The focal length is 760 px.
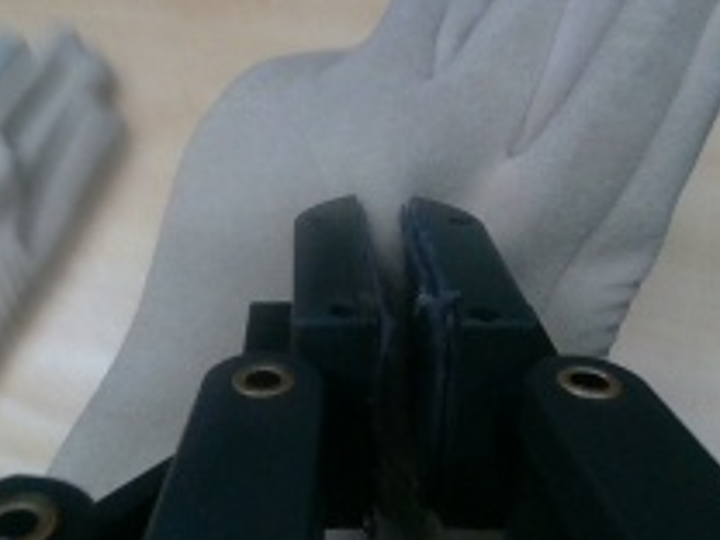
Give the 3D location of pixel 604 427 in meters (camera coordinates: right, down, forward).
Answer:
(0.021, 0.013, 0.067)

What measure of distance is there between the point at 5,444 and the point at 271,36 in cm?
16.5

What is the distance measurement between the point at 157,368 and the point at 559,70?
73 millimetres

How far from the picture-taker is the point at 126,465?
0.104 meters

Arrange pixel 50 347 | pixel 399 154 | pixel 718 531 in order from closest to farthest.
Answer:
pixel 718 531 < pixel 399 154 < pixel 50 347

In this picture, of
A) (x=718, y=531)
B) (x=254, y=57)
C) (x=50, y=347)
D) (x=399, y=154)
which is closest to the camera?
(x=718, y=531)

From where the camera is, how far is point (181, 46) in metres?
0.267

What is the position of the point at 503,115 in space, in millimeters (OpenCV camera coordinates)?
(20, -22, 107)

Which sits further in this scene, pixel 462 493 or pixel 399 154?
pixel 399 154

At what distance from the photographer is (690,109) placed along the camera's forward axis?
112 mm

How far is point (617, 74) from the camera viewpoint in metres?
0.105

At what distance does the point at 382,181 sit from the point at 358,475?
0.042 m

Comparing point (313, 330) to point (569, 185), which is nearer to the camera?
point (313, 330)

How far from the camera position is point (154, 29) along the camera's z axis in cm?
27.3

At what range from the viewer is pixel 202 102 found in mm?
249

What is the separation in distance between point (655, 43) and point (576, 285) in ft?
0.119

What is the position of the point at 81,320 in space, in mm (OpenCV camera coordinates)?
(-76, 14, 201)

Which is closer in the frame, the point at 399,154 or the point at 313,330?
the point at 313,330

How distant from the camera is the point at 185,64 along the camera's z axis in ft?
0.859

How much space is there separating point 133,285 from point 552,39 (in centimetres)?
13.7

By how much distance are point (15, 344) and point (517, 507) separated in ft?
0.539

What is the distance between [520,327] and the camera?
2.93 inches

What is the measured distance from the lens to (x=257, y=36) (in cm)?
26.9
